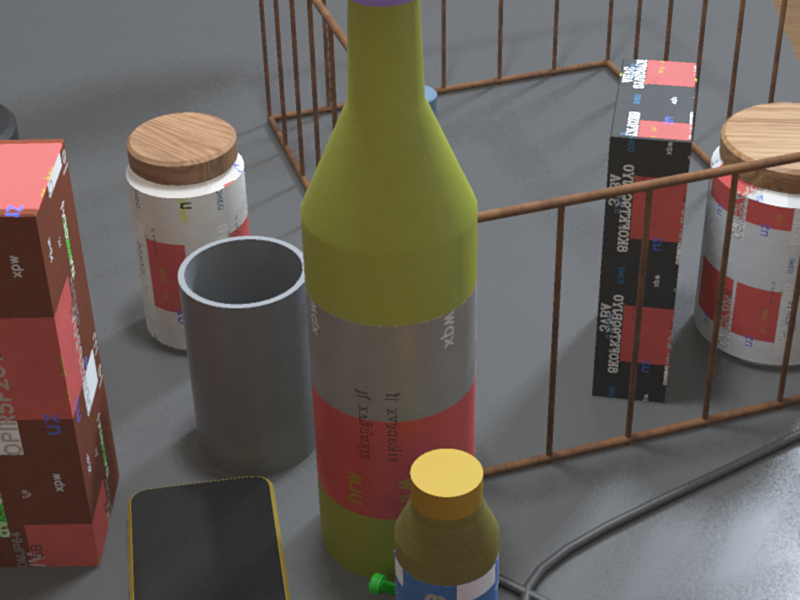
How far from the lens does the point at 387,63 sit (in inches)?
23.00

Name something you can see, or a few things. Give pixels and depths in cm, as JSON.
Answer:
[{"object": "bottle", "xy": [446, 532], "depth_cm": 61.4}, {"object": "box", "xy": [634, 157], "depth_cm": 73.8}]

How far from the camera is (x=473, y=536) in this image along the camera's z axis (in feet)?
2.026

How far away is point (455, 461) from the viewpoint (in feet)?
2.041

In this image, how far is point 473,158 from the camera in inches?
41.37

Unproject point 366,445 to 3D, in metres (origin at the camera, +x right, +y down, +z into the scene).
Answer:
(-0.015, 0.065, 0.667)

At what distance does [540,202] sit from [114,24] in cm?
66.6

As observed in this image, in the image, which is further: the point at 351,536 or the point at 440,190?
the point at 351,536

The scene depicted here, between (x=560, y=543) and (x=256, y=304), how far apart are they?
0.189m

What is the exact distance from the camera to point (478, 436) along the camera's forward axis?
0.801 metres

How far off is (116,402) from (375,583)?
21.0cm

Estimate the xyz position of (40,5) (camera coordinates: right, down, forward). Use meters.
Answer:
(-0.310, -0.254, 1.286)

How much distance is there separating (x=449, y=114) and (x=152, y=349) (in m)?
0.340

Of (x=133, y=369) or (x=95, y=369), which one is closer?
(x=95, y=369)

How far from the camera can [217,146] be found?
807mm

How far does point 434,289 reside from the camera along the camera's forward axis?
2.045ft

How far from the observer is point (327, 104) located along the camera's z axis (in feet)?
3.631

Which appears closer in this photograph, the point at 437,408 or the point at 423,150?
the point at 423,150
